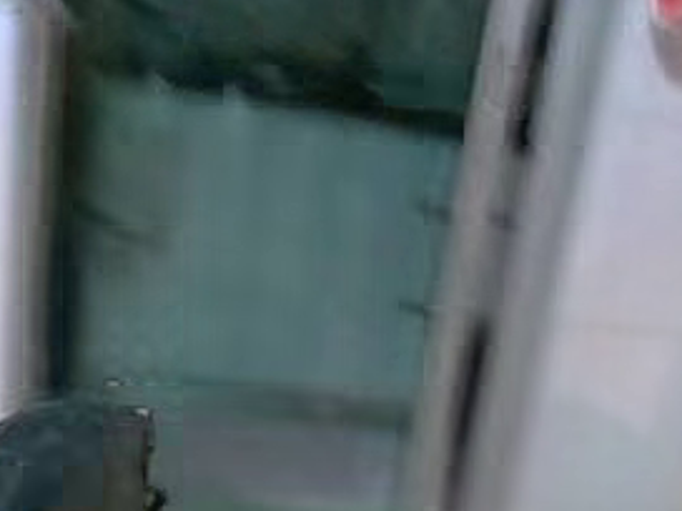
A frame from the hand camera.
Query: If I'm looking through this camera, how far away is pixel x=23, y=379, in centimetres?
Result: 121.1cm
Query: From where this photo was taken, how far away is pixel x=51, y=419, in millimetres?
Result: 84mm
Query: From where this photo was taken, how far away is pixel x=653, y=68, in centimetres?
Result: 113.8cm
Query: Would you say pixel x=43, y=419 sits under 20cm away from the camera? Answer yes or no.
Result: yes
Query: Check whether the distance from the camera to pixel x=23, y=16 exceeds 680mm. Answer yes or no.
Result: yes
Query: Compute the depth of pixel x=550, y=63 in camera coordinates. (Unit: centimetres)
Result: 122.5cm
